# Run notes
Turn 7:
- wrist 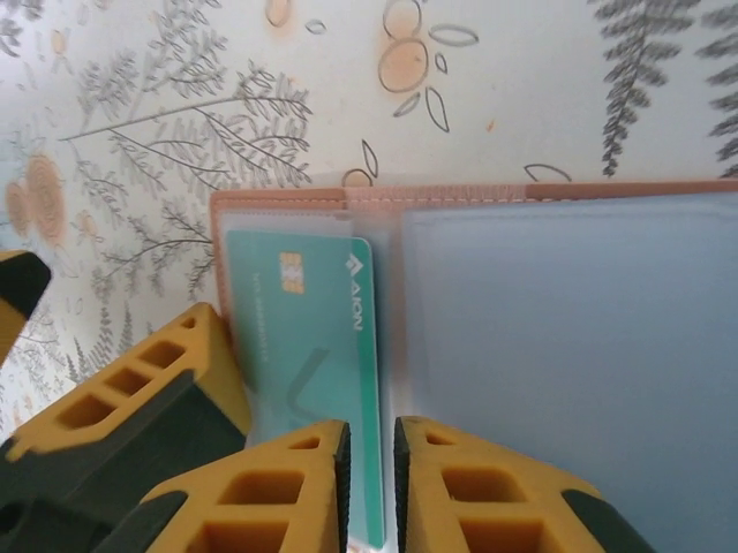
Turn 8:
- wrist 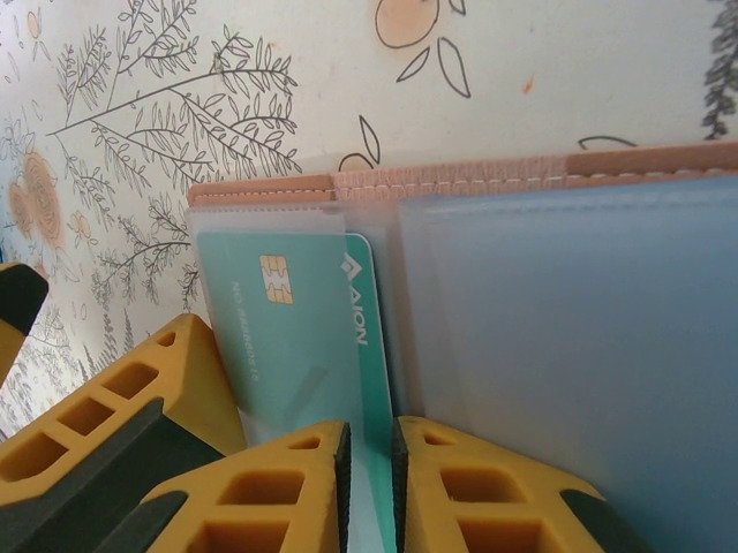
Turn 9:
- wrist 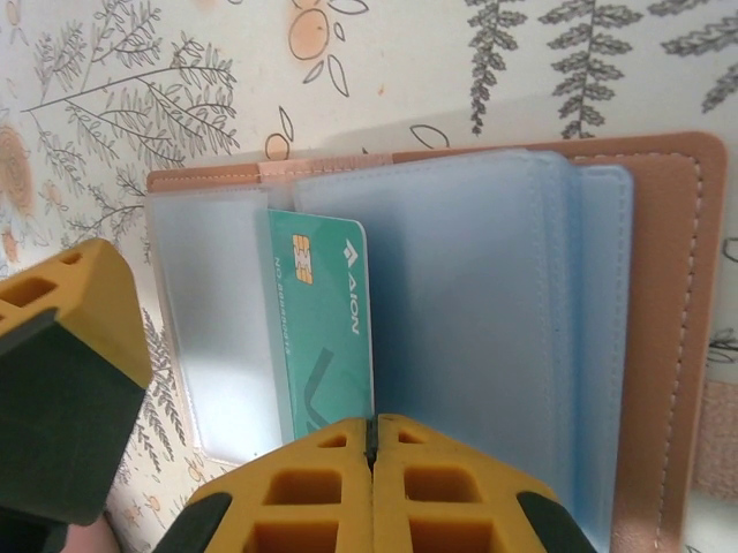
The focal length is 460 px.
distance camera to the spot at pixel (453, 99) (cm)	9
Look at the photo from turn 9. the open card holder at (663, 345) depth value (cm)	8
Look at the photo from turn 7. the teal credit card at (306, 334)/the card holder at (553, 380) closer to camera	card holder
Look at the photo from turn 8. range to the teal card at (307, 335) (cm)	10
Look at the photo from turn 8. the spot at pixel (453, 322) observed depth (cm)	8
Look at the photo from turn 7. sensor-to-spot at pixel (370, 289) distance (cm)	11
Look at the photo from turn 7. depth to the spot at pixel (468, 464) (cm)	7
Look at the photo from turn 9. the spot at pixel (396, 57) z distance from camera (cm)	10
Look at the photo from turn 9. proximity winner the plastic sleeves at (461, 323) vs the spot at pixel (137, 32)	plastic sleeves at (461, 323)
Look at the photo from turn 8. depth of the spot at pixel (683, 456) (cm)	6
